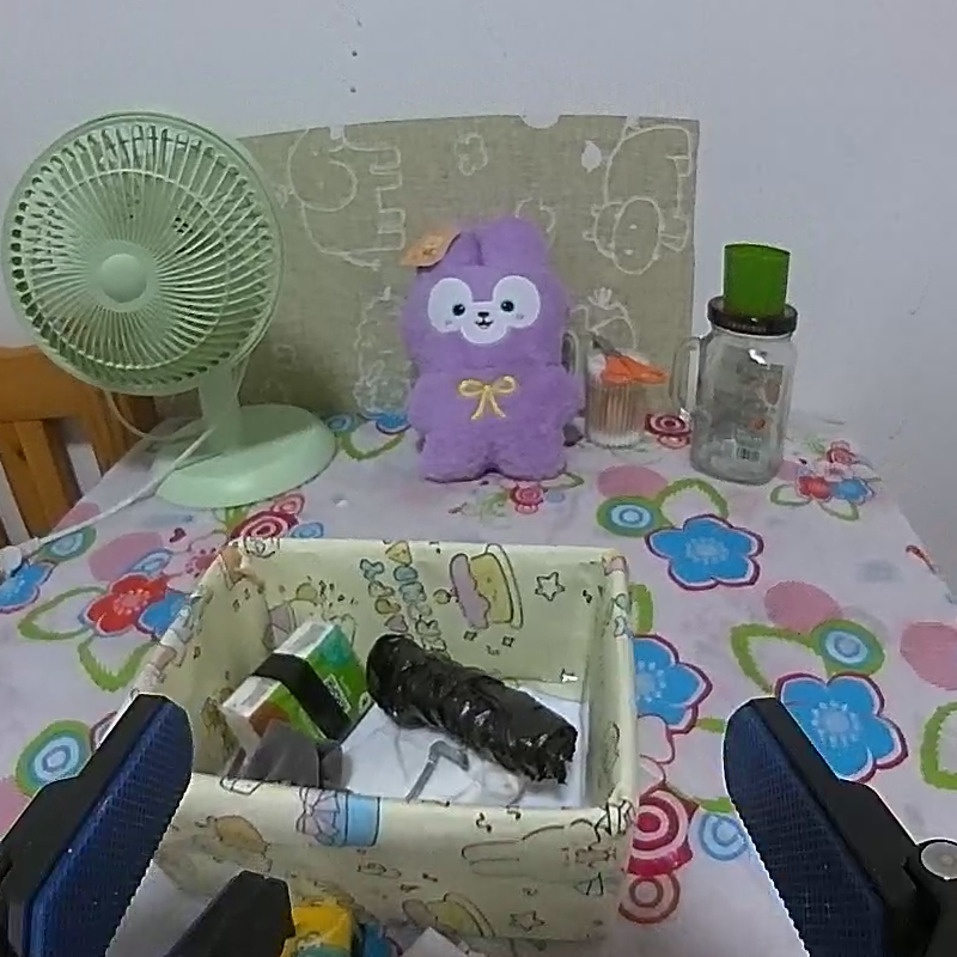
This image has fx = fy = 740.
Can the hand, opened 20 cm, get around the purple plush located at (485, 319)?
Yes

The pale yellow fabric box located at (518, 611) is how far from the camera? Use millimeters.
351 mm

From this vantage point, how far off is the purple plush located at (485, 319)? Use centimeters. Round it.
57 cm

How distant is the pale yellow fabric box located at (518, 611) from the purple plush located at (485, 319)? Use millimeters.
297 mm

